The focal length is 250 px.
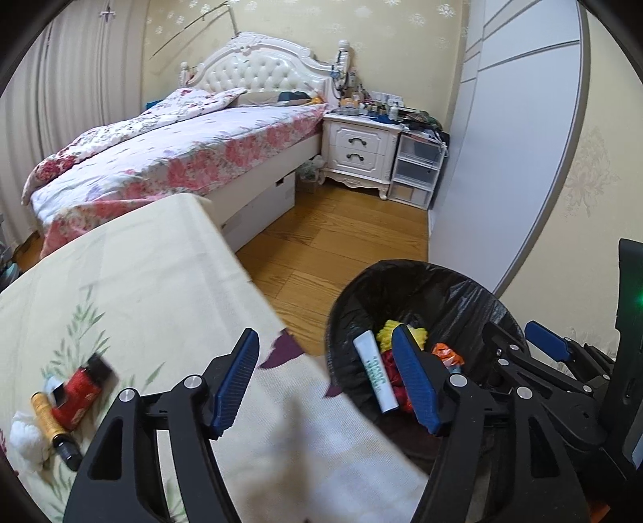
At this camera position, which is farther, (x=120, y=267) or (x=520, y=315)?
(x=520, y=315)

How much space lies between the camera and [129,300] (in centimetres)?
17.1

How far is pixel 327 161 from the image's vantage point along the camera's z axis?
1652 millimetres

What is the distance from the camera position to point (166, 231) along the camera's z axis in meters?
0.24

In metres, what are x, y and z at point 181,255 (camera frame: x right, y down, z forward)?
(-0.144, -0.015, 0.218)

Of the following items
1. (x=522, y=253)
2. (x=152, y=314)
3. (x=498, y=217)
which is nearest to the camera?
(x=152, y=314)

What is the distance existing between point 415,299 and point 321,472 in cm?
30.3

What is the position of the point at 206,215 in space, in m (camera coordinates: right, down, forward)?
(-0.148, -0.068, 0.277)

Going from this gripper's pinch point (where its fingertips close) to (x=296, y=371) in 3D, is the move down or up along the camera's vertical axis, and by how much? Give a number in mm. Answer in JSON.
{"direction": "down", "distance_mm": 30}

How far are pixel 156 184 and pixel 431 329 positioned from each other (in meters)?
0.74

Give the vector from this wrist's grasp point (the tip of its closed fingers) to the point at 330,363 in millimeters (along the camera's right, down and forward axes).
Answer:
(5, 54, 97)

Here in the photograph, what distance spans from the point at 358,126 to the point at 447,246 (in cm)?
102.1

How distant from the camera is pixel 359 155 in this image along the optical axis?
1.56 metres

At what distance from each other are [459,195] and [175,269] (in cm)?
105.4

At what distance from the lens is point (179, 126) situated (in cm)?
92.9

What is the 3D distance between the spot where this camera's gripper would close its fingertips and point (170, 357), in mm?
113

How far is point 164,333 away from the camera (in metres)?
0.15

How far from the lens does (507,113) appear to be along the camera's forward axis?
1.447 ft

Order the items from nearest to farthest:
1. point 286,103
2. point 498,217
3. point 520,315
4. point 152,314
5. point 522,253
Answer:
point 152,314, point 520,315, point 522,253, point 498,217, point 286,103

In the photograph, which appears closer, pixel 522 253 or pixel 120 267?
pixel 120 267

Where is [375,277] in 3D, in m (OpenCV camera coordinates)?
(0.067, 0.009, 0.327)

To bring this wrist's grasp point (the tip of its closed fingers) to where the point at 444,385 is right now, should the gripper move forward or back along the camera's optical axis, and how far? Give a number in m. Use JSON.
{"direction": "back", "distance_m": 0.058}

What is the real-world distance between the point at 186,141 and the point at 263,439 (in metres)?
0.87

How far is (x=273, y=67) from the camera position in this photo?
1.55m

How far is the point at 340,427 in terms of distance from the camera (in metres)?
0.12

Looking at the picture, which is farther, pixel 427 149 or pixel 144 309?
pixel 427 149

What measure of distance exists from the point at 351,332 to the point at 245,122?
41.46 inches
